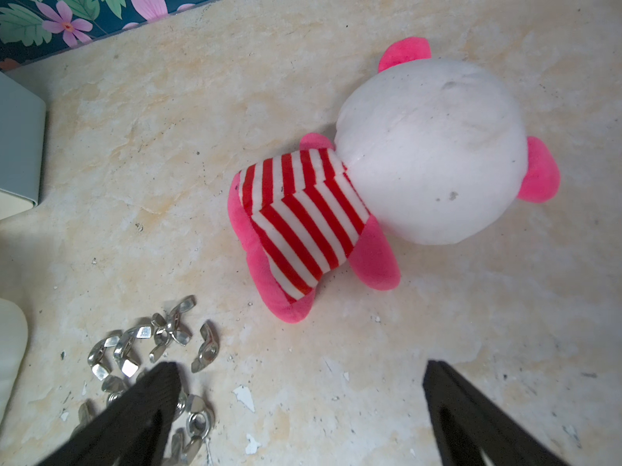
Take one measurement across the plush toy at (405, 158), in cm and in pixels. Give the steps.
Real size ≈ 16.6 cm
Endpoints: (245, 250), (512, 98)
Apparent size = √((512 − 245)² + (250 − 98)²) = 307 px
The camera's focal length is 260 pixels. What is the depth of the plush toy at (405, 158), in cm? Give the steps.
Distance from the camera = focal length × real size / apparent size = 260 × 16.6 / 307 = 14.1 cm
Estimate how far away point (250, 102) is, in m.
0.266
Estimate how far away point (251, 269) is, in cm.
16.0
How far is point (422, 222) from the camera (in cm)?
14.5
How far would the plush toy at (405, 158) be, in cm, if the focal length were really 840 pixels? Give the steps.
Distance from the camera = focal length × real size / apparent size = 840 × 16.6 / 307 = 45.4 cm
